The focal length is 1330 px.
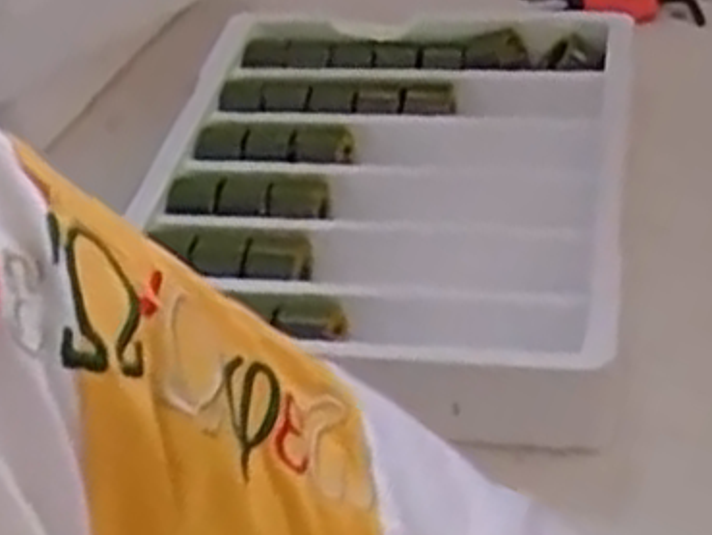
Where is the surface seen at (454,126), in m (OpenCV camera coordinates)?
(0.055, -0.079, 0.742)

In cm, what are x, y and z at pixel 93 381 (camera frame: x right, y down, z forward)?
(-4.8, 2.1, 24.7)

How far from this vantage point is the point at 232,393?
11.31 inches

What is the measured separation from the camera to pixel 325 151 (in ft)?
2.433

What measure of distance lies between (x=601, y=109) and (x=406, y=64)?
130 mm

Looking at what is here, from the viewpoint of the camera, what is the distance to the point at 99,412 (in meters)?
0.250

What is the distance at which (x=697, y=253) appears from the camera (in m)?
0.777

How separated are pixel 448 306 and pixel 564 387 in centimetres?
7.3

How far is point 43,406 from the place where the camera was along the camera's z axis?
0.786 ft

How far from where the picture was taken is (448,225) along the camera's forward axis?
2.212 feet

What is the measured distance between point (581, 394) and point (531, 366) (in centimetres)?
2.6

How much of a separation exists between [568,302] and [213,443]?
357 millimetres

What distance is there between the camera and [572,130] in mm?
730

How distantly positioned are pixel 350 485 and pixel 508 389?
0.306 meters

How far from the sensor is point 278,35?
834 mm

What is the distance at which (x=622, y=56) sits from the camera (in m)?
0.781

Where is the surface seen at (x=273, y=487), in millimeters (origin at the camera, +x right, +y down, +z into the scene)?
(-18, 47, 290)

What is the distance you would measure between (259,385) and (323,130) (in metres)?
0.469
